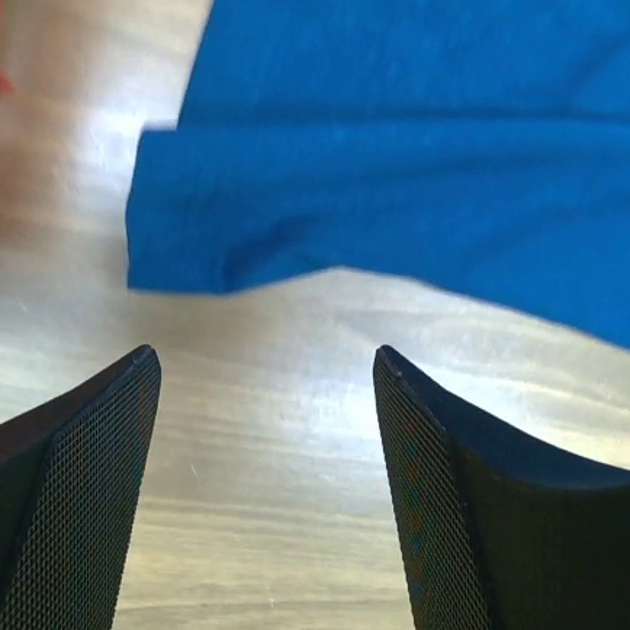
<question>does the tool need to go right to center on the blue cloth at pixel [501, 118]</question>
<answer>Yep</answer>
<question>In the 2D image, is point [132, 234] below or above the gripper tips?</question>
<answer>Above</answer>
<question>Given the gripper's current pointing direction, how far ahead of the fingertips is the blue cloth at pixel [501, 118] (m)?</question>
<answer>0.10 m</answer>
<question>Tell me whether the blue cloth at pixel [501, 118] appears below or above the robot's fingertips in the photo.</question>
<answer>Above</answer>
